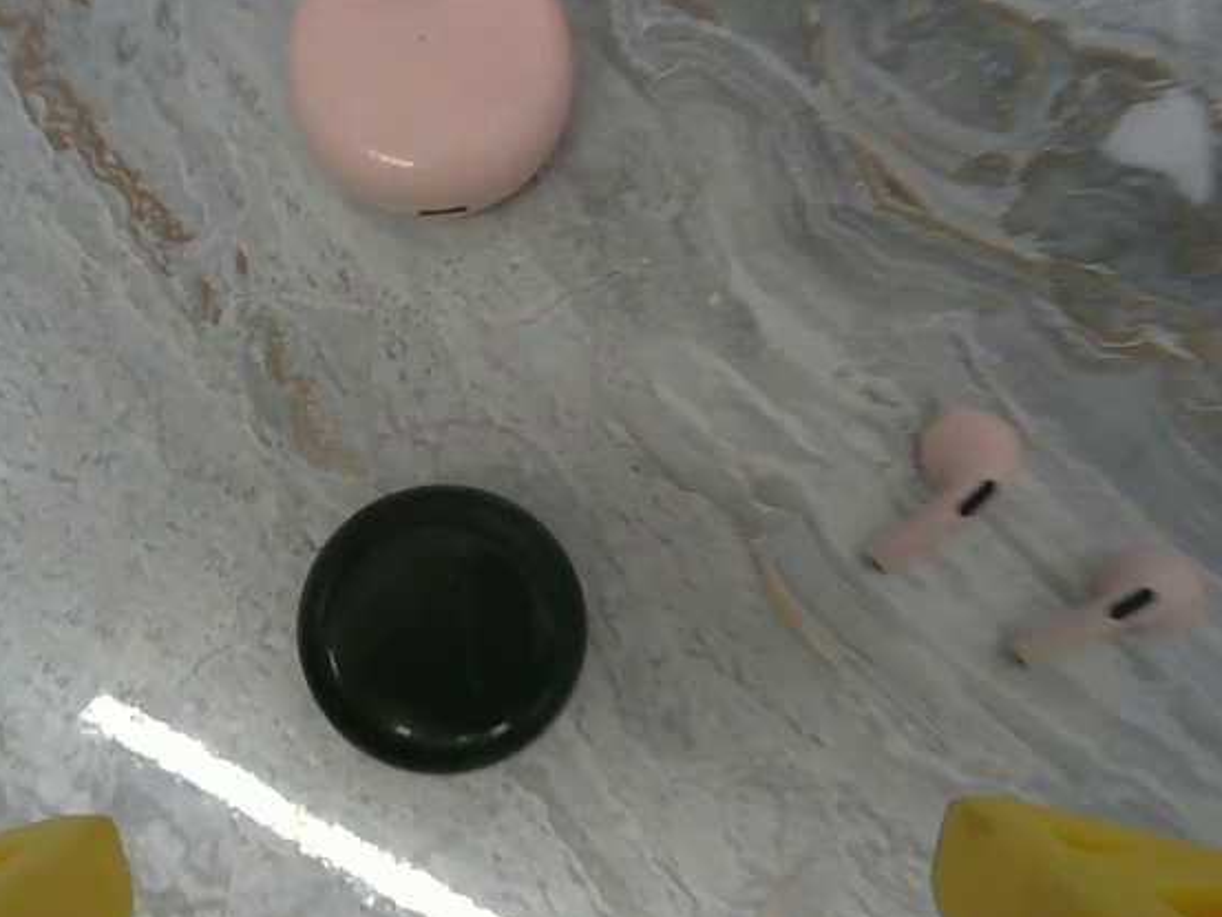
> How wide does the black case measure (centimeters)? Answer in a sentence.
That'd be about 4.8 centimeters.
> What's the depth to the black case (centimeters)? Tell me briefly.
14.5 centimeters, roughly.
